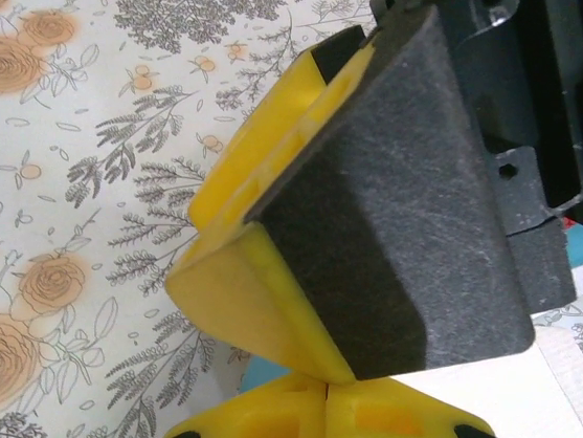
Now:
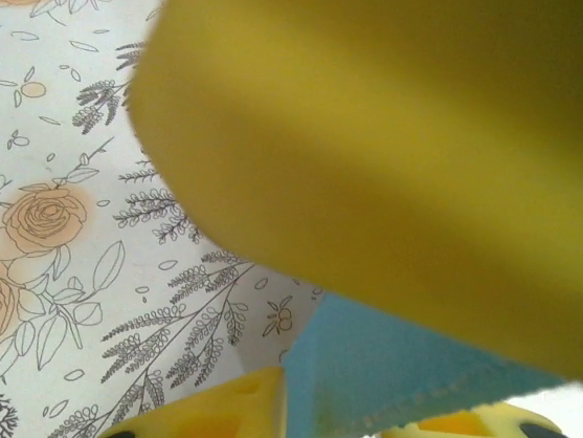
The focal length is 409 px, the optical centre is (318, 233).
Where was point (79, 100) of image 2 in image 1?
[68, 177]
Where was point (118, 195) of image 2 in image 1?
[108, 258]
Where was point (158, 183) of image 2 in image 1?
[140, 246]
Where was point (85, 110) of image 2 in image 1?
[74, 186]
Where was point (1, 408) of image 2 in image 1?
[36, 433]
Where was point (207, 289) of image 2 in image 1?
[183, 330]
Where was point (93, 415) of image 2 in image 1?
[104, 433]
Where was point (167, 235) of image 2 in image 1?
[150, 289]
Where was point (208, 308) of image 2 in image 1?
[185, 345]
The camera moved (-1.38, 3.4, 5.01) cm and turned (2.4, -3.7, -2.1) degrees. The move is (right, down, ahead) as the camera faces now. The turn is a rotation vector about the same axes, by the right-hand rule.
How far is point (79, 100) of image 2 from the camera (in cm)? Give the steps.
In image 1: (68, 177)
Lens distortion: small
Without the rotation = (68, 177) rotated by (-2.4, 3.7, 2.1) degrees = (106, 188)
Parallax in y = 188 − 100 = 88 px
Pixels from centre = 188 − 233 = -45 px
Depth = (focal length × move down − pixels from centre × move ahead) / parallax = (409 × 3.4 − (-45) × 5.01) / 88 = (1390.6 − (-225.45)) / 88 = 1616.05 / 88 = 18.4 cm
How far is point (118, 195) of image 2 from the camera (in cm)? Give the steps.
In image 1: (108, 258)
Lens distortion: small
Without the rotation = (108, 258) rotated by (-2.4, 3.7, 2.1) degrees = (139, 267)
Parallax in y = 267 − 195 = 72 px
Pixels from centre = 267 − 233 = 34 px
Depth = (focal length × move down − pixels from centre × move ahead) / parallax = (409 × 3.4 − 34 × 5.01) / 72 = (1390.6 − 170.34) / 72 = 1220.26 / 72 = 16.9 cm
